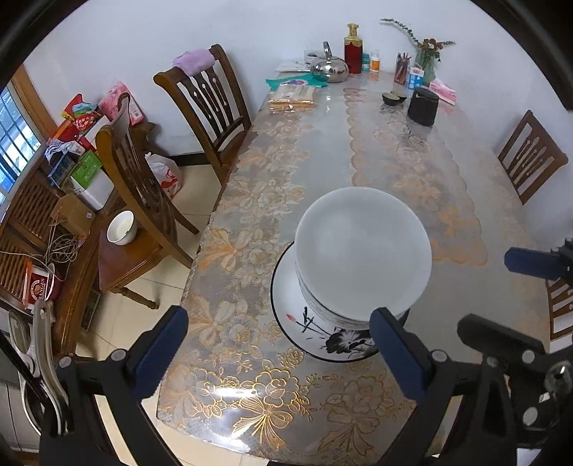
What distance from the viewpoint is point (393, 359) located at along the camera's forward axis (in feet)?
0.249

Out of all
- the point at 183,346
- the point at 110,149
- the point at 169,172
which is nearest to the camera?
the point at 183,346

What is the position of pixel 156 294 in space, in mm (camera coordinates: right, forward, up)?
(-763, 1086, -353)

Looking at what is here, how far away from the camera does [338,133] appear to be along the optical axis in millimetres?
496

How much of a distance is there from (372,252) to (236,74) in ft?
4.051

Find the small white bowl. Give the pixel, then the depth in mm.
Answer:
(121, 228), 775 mm

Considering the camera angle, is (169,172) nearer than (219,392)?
No

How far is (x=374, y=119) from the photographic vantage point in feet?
1.736

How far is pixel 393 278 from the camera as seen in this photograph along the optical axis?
175 millimetres

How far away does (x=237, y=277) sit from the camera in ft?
1.063

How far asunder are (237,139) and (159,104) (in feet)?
2.439

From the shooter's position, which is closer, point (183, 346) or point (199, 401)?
point (199, 401)

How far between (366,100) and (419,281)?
26.32 inches

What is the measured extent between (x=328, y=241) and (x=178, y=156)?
1.772 meters

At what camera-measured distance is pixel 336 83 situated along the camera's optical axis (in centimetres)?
69.0

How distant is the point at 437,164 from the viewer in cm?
42.6

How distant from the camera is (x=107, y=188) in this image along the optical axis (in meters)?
1.117

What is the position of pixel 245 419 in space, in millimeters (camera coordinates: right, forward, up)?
(-53, 211, -250)
